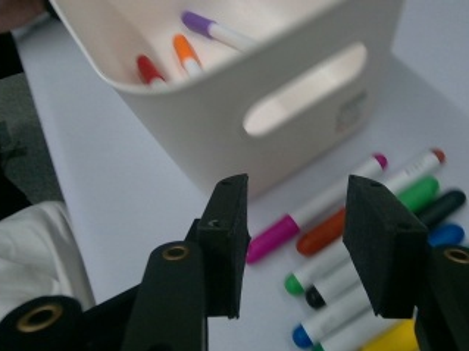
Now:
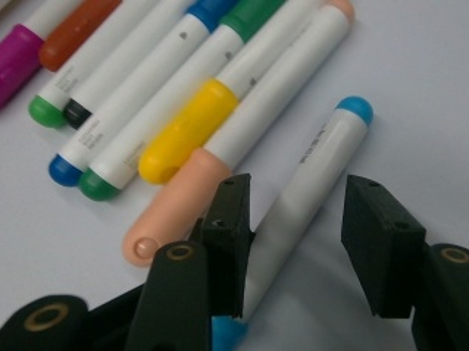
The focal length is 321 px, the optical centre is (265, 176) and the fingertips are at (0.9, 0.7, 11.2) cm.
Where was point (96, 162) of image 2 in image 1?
[326, 343]
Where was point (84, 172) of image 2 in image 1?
[314, 345]
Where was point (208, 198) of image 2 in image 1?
out of view
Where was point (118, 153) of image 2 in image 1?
[341, 344]
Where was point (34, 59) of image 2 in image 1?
[290, 240]
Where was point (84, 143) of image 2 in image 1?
[321, 328]
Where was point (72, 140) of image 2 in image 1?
[313, 321]
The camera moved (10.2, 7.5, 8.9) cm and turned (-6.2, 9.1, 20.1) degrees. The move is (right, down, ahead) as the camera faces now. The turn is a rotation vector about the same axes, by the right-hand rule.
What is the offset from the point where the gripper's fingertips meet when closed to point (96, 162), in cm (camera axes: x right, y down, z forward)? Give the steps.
Same point in image 1: (326, 343)
Lens distortion: small
With the camera's turn undone = (326, 343) rotated by (6.2, -9.1, -20.1) degrees = (317, 278)
Disparity in x = 317 - 96 = 221 px
Pixels from centre = 317 - 265 = 52 px
Depth = (focal length × move right - pixels from centre × move ahead) / disparity = (321 × 10.2 - 52 × 8.9) / 221 = (3274.2 - 462.8) / 221 = 2811.4 / 221 = 12.7 cm
Right of the camera = (x - centre x) × depth / focal length = (96 - 265) × 12.7 / 321 = -6.7 cm
Down from the camera = (y - centre y) × depth / focal length = (162 - 176) × 12.7 / 321 = -0.6 cm
Offset = (right, down, depth) - fingertips = (-6.7, -0.6, 12.7) - (0.9, 0.7, 11.2) = (-7.6, -1.3, 1.5) cm
Between the fingers? no
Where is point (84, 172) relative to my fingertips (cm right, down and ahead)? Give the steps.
Same point in image 1: (314, 345)
Lens distortion: small
With the camera's turn undone = (314, 345) rotated by (6.2, -9.1, -20.1) degrees = (308, 284)
Disparity in x = 308 - 84 = 224 px
Pixels from centre = 308 - 265 = 43 px
Depth = (focal length × move right - pixels from centre × move ahead) / disparity = (321 × 10.2 - 43 × 8.9) / 224 = (3274.2 - 382.7) / 224 = 2891.5 / 224 = 12.9 cm
Right of the camera = (x - centre x) × depth / focal length = (84 - 265) × 12.9 / 321 = -7.3 cm
Down from the camera = (y - centre y) × depth / focal length = (172 - 176) × 12.9 / 321 = -0.2 cm
Offset = (right, down, depth) - fingertips = (-7.3, -0.2, 12.9) - (0.9, 0.7, 11.2) = (-8.2, -0.9, 1.7) cm
Between the fingers? no
